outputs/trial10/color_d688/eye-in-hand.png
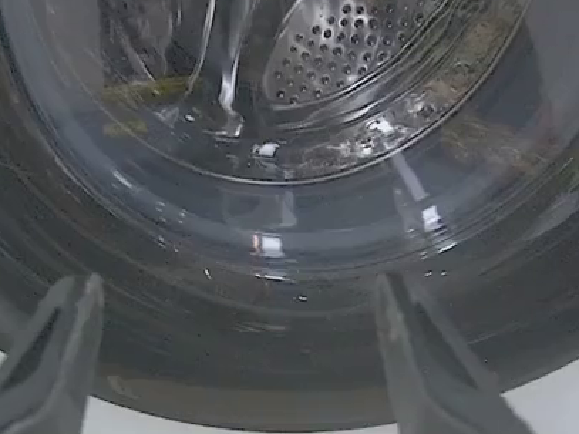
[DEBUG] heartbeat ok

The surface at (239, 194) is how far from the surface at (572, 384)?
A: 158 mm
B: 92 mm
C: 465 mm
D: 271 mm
D: 271 mm
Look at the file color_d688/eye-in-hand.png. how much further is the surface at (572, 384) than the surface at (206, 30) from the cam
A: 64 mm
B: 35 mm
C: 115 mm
C: 115 mm
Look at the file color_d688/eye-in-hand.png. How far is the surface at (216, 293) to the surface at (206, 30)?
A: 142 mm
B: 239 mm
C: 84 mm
A: 142 mm
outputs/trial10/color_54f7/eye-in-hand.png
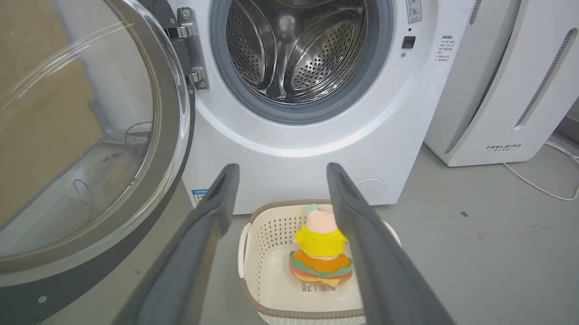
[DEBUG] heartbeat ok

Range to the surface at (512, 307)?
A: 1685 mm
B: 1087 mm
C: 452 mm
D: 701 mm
C: 452 mm
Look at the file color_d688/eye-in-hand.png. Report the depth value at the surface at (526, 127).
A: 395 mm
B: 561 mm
A: 395 mm
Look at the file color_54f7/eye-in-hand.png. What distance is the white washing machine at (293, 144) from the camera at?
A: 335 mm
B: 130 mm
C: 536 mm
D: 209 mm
C: 536 mm
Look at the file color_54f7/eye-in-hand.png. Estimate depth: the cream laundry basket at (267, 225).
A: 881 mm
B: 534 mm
B: 534 mm
